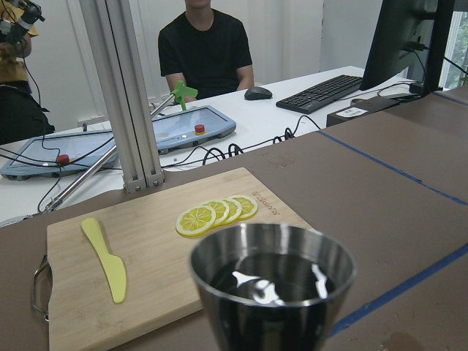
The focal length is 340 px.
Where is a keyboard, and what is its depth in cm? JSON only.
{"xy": [327, 91], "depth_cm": 127.6}
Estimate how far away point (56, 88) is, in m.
2.167
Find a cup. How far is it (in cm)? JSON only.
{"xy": [273, 281], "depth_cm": 12.5}
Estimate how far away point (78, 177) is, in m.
0.796
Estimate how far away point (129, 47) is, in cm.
48.6
